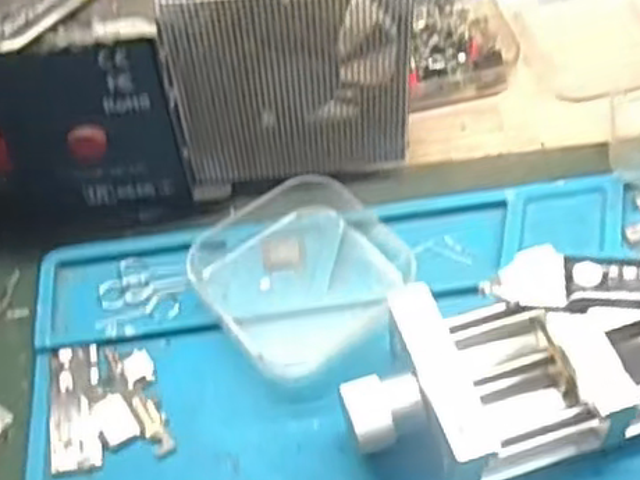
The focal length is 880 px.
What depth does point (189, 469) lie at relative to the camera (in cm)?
26.6

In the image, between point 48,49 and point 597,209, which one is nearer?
point 48,49

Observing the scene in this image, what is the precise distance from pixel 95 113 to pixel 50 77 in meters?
0.02

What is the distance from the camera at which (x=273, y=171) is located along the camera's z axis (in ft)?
1.07

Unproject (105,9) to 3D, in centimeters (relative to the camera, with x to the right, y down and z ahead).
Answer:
(-6.5, -7.0, 26.8)

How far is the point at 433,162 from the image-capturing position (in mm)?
344

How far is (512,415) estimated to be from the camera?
0.24 meters

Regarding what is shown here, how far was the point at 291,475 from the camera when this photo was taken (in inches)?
10.37

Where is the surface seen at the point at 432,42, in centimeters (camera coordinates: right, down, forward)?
(4.6, -8.1, 35.7)

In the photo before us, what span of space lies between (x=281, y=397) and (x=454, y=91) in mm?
154

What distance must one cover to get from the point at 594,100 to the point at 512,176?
0.05m

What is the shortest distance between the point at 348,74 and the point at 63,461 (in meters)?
0.16

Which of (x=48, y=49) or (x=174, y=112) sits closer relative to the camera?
(x=48, y=49)

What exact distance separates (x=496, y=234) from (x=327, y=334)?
0.07 m

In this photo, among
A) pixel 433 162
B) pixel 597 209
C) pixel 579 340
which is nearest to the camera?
pixel 579 340

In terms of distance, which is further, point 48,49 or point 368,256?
point 368,256

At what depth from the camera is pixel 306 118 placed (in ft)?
1.03

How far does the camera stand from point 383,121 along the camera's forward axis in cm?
31.7

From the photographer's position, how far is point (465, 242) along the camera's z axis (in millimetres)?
310

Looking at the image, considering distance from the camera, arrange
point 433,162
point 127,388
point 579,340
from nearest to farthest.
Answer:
point 579,340 < point 127,388 < point 433,162

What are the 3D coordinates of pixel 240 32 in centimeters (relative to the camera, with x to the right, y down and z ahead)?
(-2.5, -6.6, 28.0)

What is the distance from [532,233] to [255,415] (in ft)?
0.38

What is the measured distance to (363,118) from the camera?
0.32 meters
